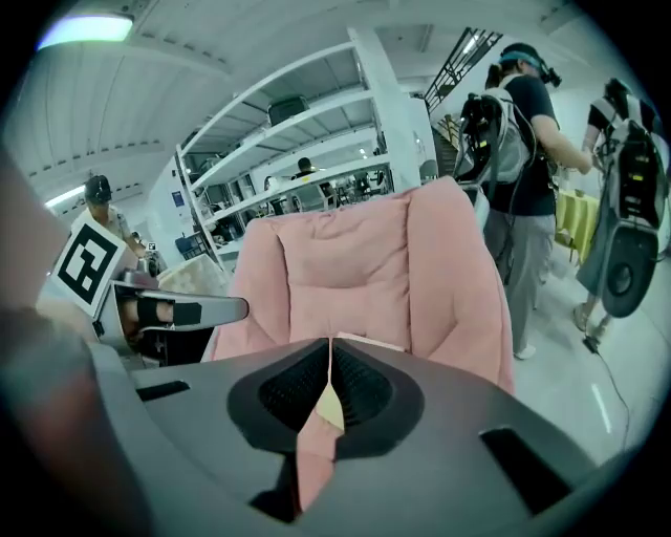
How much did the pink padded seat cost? I can't tell from the photo.
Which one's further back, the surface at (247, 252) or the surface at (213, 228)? The surface at (213, 228).
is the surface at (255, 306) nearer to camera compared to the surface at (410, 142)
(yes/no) Yes.
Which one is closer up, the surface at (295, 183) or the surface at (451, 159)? The surface at (295, 183).
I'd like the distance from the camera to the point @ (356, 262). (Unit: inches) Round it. ~15 in.
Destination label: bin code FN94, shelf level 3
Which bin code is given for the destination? The destination's bin code is FN94.
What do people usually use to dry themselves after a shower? A towel
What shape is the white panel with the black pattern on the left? Square
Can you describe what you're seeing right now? I see a pink padded chair in front of my gripper, in a bright room with white shelving and several people, some of them wearing backpacks.
